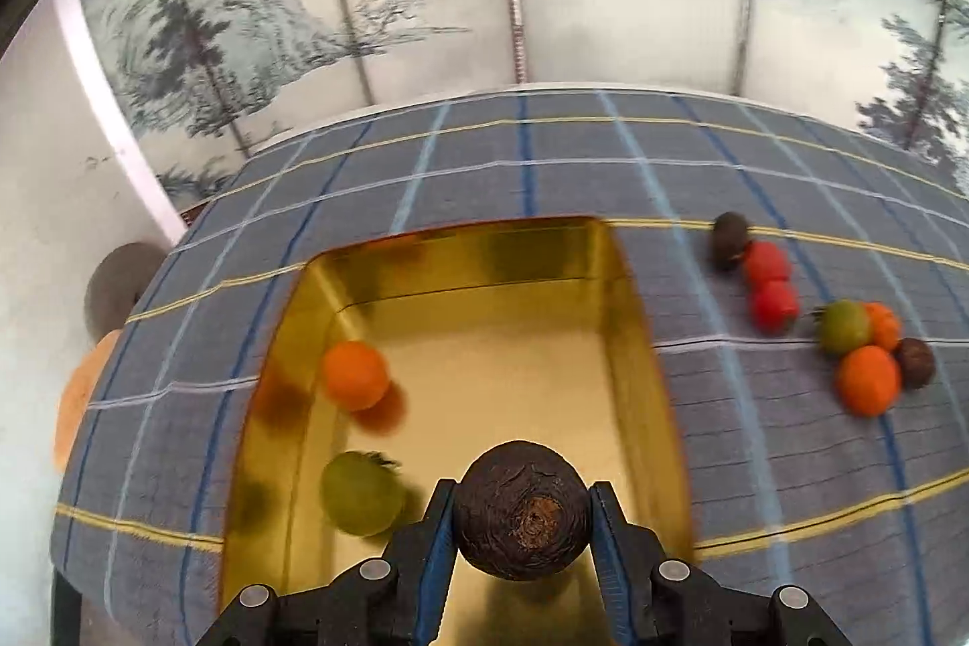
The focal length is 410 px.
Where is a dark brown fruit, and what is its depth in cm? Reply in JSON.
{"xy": [522, 506], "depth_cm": 10.0}
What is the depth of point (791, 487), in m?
0.166
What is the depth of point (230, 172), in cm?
103.7
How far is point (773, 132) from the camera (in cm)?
38.3
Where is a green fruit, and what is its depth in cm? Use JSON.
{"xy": [361, 491], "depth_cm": 15.4}
